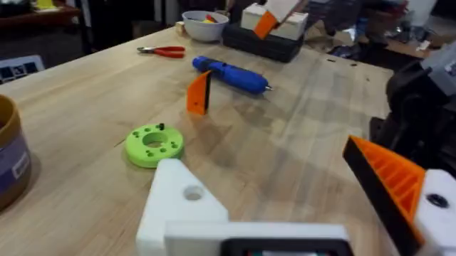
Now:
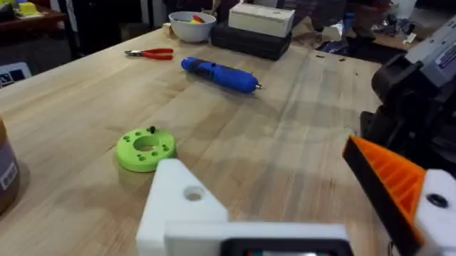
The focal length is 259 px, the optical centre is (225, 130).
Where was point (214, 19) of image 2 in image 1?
[226, 19]
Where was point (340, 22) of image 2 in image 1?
[353, 27]
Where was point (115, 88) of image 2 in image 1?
[126, 84]
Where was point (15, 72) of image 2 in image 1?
[29, 64]
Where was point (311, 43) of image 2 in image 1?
[323, 46]
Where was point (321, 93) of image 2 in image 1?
[331, 97]
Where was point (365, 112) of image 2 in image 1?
[375, 118]
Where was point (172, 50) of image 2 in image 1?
[183, 49]
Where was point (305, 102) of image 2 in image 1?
[314, 105]
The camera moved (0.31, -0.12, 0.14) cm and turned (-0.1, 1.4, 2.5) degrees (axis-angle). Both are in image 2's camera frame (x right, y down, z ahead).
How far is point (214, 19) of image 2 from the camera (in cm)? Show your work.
Same point in image 1: (226, 19)
Lens distortion: small
Without the rotation = (226, 19) rotated by (0.1, -1.4, -2.5) degrees = (215, 19)
Parallax in x = 215 - 214 = 1 px, too small to triangulate
Depth by eye ~ 85.4 cm
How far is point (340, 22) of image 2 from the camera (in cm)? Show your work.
Same point in image 1: (353, 27)
Lens distortion: small
Without the rotation = (353, 27) rotated by (0.1, -1.4, -2.5) degrees = (341, 22)
Parallax in x = 341 - 340 = 1 px, too small to triangulate
Depth by eye ~ 111.6 cm
